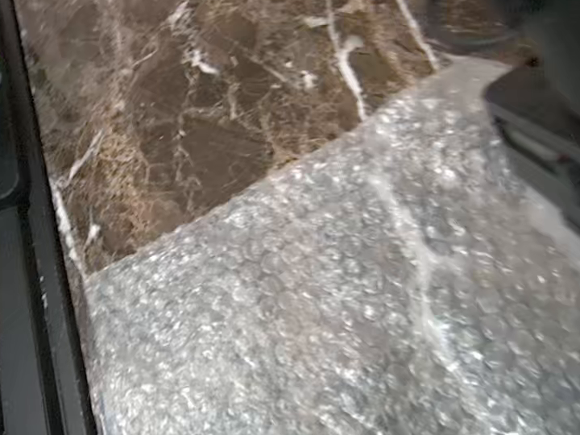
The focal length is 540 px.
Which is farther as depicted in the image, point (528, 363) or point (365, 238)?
point (365, 238)

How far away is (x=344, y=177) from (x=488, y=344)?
0.094m

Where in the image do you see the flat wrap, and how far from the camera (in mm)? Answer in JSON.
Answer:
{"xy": [356, 328], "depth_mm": 239}

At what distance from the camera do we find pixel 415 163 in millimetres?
274

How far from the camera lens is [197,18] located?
1.138 ft

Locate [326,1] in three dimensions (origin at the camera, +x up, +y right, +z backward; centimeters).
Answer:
(12.2, 1.9, -33.6)

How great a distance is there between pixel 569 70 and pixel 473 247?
0.456ft

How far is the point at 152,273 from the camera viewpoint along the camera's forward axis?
0.862 ft

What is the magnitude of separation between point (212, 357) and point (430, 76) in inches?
6.89

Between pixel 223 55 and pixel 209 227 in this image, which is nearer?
pixel 209 227

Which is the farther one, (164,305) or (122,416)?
(164,305)

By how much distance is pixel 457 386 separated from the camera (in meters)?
0.224

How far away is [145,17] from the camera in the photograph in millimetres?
356

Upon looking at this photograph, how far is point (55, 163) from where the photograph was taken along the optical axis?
12.15 inches

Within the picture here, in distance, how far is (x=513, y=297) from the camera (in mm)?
238

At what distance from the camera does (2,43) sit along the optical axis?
1.193ft

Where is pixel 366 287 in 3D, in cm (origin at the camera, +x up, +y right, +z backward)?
(-2.9, 3.1, -24.8)

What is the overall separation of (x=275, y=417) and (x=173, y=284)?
0.077 m
